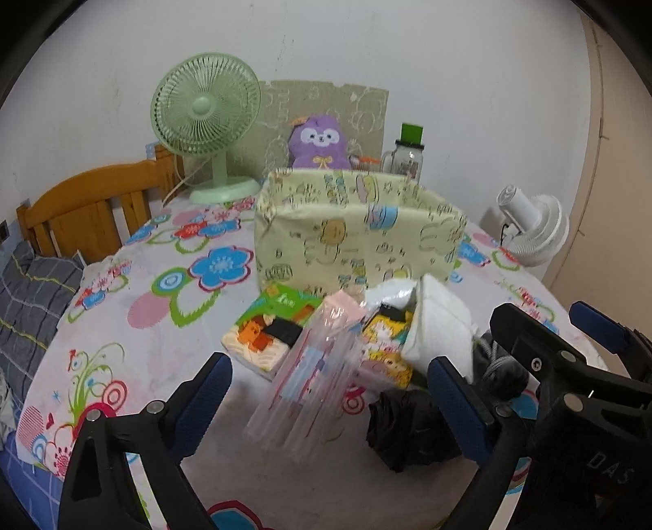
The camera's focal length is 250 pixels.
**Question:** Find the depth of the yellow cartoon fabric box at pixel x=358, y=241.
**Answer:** About 20.8 centimeters

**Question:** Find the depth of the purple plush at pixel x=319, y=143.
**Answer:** About 50.5 centimeters

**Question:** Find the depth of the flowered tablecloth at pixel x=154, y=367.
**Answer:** About 16.6 centimeters

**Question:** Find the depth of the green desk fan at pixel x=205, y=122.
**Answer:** About 33.8 centimeters

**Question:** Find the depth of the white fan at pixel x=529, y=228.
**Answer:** About 61.0 centimeters

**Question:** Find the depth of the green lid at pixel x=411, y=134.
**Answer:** About 48.4 centimeters

